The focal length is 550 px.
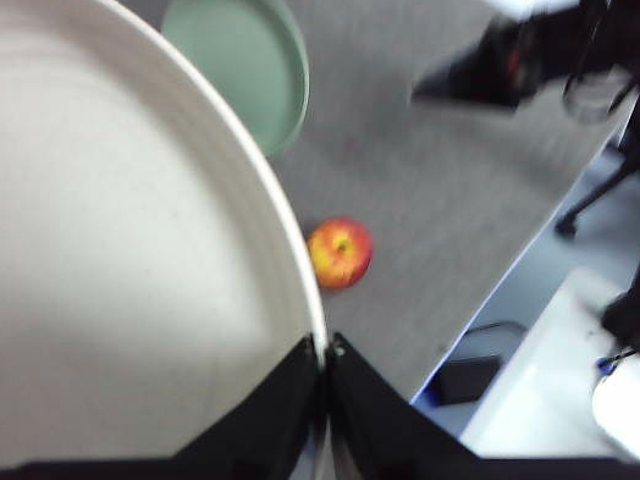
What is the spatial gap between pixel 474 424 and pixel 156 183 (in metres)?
0.480

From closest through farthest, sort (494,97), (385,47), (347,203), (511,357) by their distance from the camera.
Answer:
1. (494,97)
2. (511,357)
3. (347,203)
4. (385,47)

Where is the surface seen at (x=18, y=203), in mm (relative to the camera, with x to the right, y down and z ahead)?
(-89, -11, 166)

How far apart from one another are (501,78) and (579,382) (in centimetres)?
32.8

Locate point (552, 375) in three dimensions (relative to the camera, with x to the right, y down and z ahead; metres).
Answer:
(0.243, 0.142, 0.581)

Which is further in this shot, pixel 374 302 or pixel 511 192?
pixel 511 192

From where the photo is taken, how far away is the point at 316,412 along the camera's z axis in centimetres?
11.4

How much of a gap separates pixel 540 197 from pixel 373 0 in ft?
1.491

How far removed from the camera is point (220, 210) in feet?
0.500

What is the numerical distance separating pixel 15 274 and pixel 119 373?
4.4cm

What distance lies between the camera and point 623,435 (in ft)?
1.799

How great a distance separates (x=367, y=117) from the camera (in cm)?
76.4

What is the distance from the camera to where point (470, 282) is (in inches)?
24.51

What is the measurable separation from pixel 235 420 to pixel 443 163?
0.662 meters

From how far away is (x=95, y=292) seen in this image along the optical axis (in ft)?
0.543

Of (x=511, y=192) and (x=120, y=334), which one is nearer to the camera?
(x=120, y=334)

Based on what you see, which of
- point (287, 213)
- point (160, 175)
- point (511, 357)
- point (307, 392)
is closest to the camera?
point (307, 392)

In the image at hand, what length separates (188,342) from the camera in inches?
6.30

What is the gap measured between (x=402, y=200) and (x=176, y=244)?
0.552 meters

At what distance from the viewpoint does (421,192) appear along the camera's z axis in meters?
0.681

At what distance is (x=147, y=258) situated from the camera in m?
0.160

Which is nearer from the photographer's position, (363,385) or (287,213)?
(363,385)

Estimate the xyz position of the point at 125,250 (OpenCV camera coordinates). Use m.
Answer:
(-0.056, 0.003, 0.161)
